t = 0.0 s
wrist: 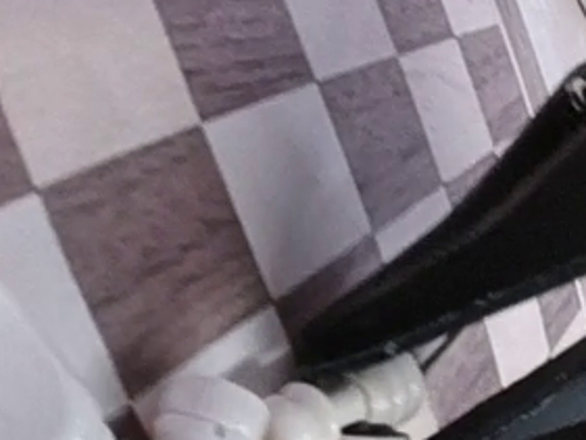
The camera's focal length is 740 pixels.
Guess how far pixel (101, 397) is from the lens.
8.9 cm
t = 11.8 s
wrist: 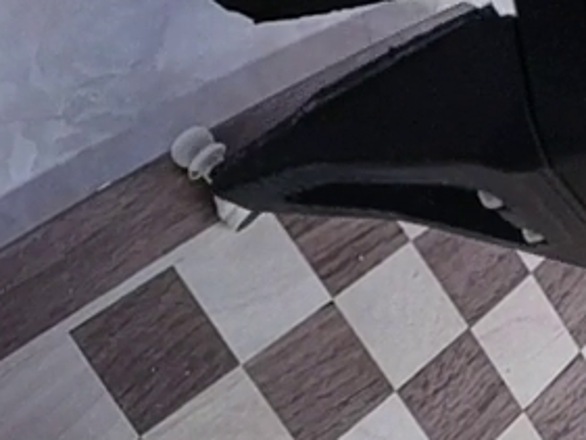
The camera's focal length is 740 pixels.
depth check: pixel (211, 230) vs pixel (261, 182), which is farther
pixel (211, 230)
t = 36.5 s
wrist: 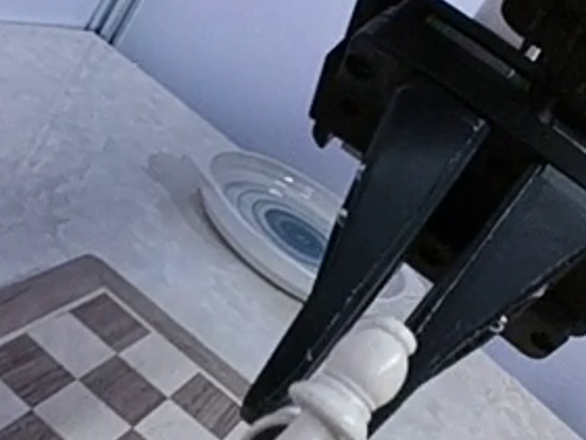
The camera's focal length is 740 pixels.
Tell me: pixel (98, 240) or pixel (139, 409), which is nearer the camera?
pixel (139, 409)
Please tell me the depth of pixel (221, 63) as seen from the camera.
80.2 cm
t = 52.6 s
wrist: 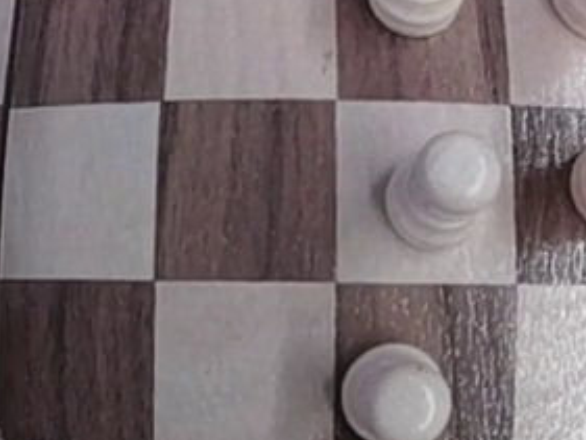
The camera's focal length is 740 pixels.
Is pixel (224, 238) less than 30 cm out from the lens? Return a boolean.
true
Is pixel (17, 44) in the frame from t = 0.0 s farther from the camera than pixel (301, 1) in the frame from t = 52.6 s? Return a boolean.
false
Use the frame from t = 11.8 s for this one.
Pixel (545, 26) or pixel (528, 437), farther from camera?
pixel (528, 437)
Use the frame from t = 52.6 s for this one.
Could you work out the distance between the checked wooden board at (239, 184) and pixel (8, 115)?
4.4 cm
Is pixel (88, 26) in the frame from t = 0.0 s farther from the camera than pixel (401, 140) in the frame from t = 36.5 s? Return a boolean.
false
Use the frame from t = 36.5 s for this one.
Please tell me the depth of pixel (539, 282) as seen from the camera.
14.9 cm
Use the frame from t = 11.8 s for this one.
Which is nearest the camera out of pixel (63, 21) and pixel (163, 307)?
pixel (163, 307)
